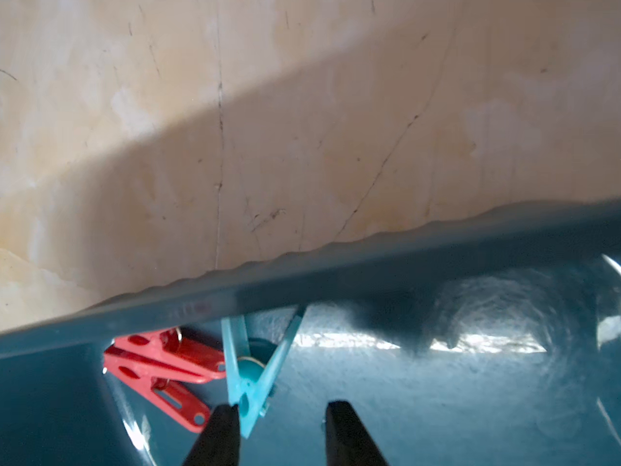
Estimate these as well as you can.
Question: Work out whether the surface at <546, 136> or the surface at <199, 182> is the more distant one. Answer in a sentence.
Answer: Of the two, the surface at <546, 136> and the surface at <199, 182>, the farther is the surface at <199, 182>.

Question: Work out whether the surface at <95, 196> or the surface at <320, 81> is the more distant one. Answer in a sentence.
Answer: Of the two, the surface at <95, 196> and the surface at <320, 81>, the farther is the surface at <95, 196>.

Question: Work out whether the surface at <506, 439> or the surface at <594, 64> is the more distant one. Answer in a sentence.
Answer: Of the two, the surface at <506, 439> and the surface at <594, 64>, the farther is the surface at <506, 439>.

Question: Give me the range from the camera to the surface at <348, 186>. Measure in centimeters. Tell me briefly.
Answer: The depth of the surface at <348, 186> is 11.6 cm.

